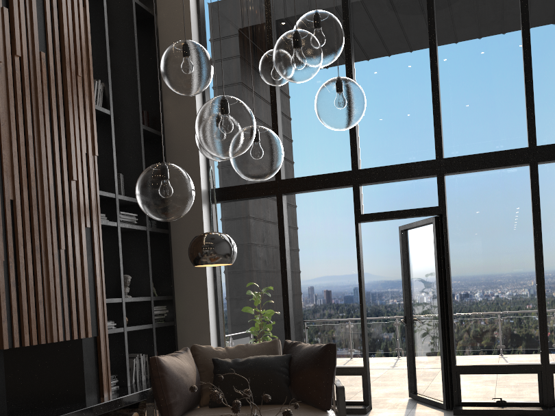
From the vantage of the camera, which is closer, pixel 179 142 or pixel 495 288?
pixel 495 288

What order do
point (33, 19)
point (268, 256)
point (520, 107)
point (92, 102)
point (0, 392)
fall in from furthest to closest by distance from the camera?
point (268, 256), point (520, 107), point (92, 102), point (33, 19), point (0, 392)

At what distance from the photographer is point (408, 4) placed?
646 cm

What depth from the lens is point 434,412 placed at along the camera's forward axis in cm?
573

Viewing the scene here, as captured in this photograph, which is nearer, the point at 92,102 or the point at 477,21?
the point at 92,102

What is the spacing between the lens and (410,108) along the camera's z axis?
6.32 m

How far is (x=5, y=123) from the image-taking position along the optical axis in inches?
180

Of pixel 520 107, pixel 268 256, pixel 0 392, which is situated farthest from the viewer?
pixel 268 256

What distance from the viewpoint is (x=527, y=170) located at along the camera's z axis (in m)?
5.84

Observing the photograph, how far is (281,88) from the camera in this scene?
6868 millimetres

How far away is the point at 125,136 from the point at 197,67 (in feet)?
13.4

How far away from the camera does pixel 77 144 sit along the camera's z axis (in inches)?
208

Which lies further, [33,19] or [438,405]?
[438,405]

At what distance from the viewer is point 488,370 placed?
5628mm

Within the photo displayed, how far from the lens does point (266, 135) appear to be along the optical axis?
261 cm

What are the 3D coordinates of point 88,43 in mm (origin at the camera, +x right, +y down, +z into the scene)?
(-1680, -1443, 5647)

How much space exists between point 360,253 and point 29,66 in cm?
347

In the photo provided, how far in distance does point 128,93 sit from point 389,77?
2.76 meters

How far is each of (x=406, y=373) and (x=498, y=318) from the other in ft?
10.2

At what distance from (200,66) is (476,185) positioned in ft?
13.1

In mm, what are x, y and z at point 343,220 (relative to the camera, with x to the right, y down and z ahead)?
(706, 136, 6437)

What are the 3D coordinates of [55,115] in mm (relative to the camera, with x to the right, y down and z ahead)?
(-1813, -742, 5102)

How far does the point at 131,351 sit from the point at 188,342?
65cm
